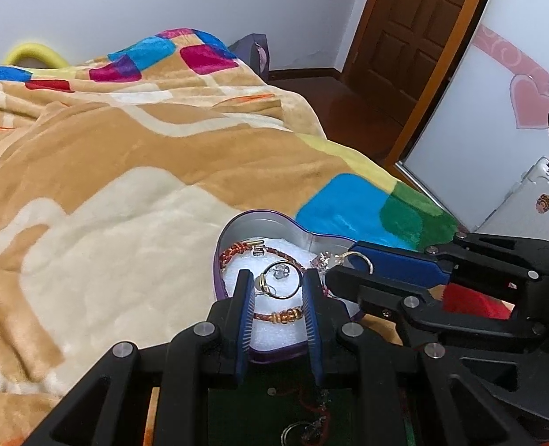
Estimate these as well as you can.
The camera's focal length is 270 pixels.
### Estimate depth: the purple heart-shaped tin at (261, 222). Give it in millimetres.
roughly 181 mm

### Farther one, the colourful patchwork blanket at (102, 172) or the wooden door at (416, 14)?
the wooden door

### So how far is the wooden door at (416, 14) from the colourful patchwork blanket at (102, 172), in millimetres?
roughly 1894 mm

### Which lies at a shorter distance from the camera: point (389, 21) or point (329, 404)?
point (329, 404)

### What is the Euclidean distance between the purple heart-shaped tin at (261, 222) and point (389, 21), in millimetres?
roughly 1935 mm

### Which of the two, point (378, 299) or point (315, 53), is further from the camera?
point (315, 53)

